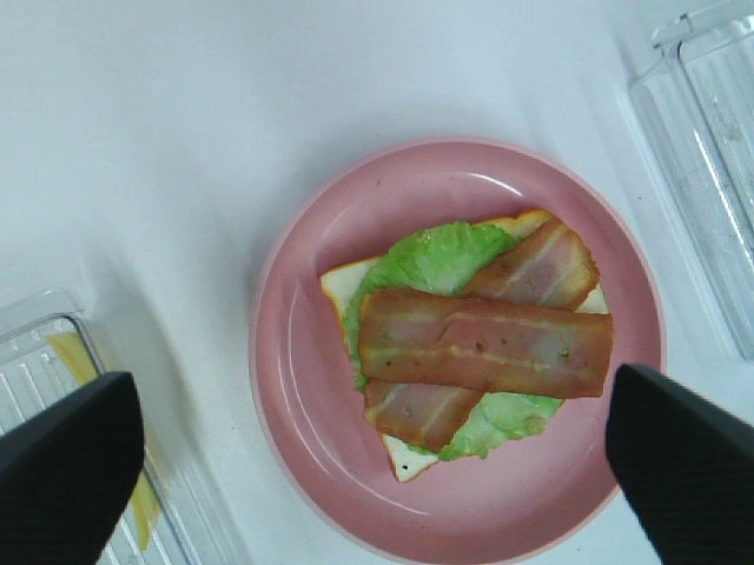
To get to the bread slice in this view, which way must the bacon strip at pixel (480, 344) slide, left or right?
left
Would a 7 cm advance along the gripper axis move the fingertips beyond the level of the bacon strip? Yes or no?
no
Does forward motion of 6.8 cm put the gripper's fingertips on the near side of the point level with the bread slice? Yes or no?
yes
